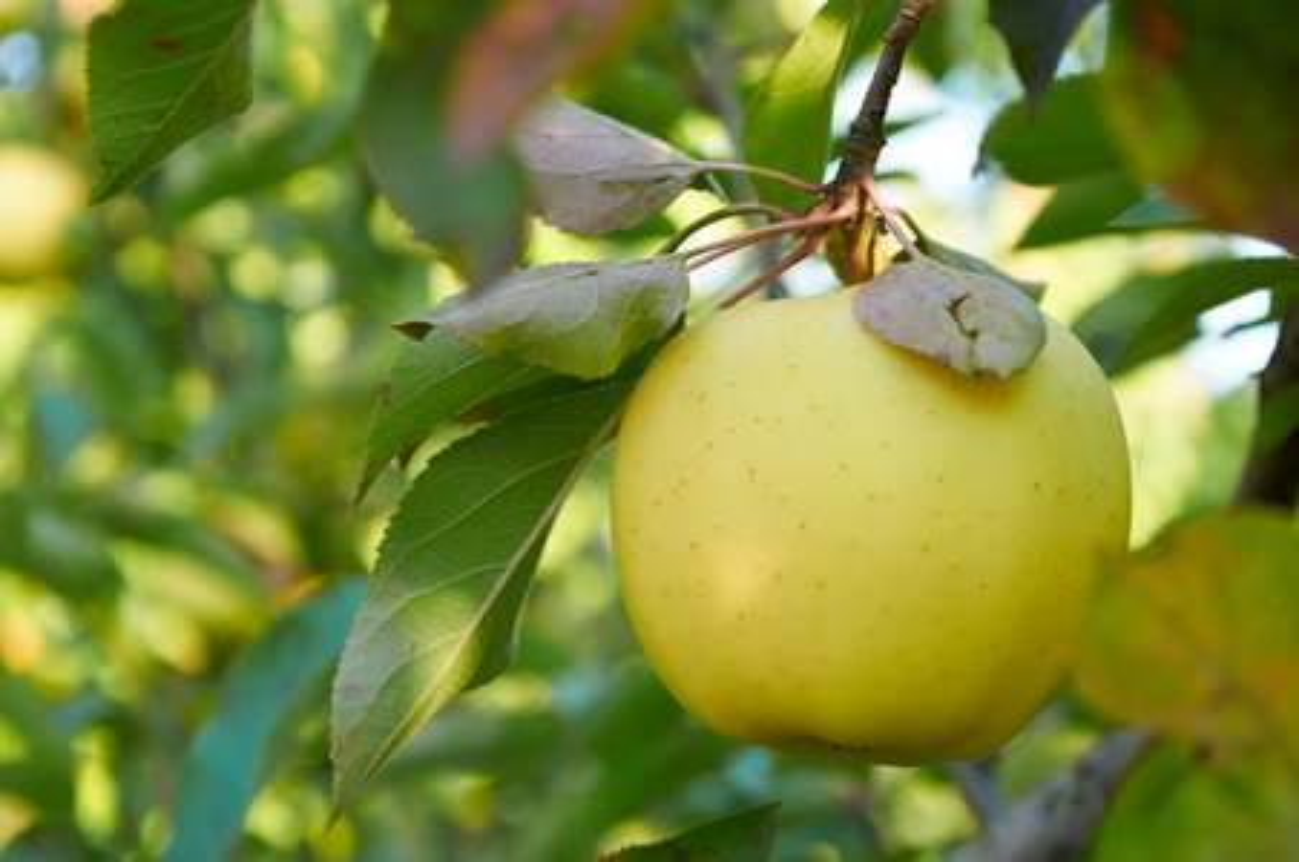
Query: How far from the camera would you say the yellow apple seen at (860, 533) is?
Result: 30 centimetres
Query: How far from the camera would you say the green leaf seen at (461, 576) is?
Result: 35 centimetres
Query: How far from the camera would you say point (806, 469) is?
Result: 30 centimetres
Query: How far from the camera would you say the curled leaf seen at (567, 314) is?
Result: 31 centimetres
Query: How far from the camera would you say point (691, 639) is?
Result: 32 centimetres
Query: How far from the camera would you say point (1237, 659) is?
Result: 22 centimetres
